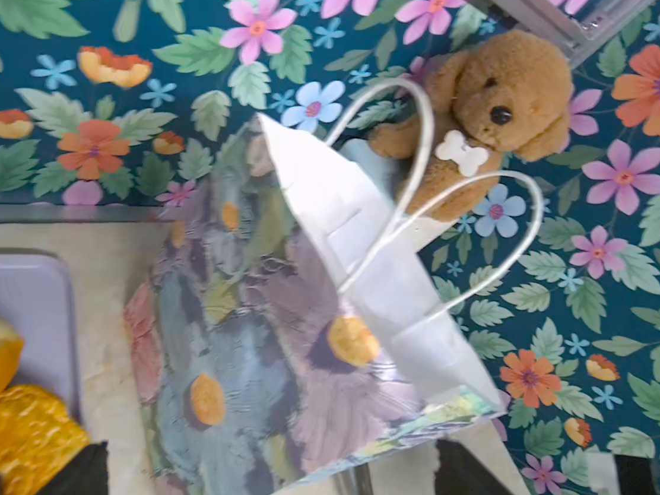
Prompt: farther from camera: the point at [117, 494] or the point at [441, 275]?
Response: the point at [441, 275]

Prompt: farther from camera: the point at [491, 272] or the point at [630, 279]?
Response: the point at [491, 272]

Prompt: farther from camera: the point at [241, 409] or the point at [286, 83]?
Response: the point at [286, 83]

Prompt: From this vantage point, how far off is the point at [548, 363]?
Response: approx. 69.1 cm

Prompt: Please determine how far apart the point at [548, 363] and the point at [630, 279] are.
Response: approx. 17.0 cm

